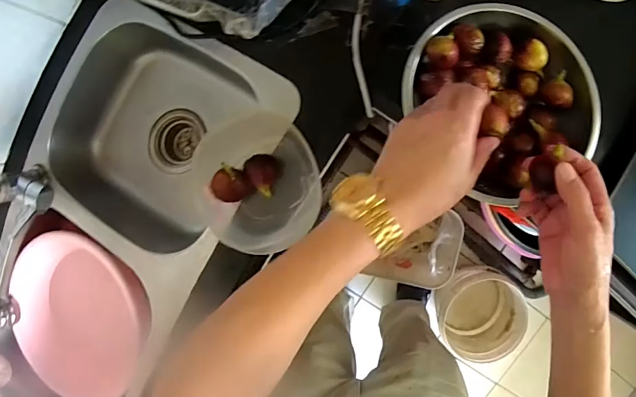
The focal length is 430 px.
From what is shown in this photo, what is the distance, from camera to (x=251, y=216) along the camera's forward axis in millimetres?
544

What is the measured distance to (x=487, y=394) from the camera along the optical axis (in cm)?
136.1

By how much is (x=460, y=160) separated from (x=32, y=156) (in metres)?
0.637

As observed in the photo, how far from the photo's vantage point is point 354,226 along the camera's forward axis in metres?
0.340

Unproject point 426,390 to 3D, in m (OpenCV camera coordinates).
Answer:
(0.158, 0.279, 0.565)

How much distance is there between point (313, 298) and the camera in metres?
0.330

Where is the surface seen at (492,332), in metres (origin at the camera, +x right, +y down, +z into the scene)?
(0.585, 0.437, 1.289)

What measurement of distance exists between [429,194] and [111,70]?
22.08 inches

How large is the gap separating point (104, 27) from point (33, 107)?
0.562ft

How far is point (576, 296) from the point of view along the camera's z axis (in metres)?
0.321

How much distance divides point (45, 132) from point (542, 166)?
684mm

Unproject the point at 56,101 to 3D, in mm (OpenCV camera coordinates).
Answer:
(-413, -170, 574)

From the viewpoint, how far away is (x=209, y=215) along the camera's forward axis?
1.713 ft

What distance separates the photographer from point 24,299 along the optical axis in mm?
638

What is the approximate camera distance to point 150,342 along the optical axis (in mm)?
597

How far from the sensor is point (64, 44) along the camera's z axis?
0.561 meters

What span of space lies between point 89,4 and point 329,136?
1.462 ft
